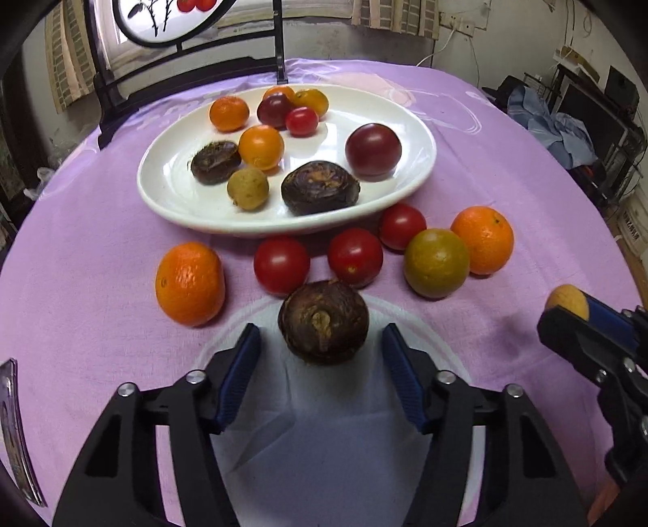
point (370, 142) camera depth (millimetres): 151
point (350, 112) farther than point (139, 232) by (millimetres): 82
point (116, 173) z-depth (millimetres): 209
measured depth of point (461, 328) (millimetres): 123
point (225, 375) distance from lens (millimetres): 77
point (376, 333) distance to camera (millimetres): 123
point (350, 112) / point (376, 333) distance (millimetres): 241
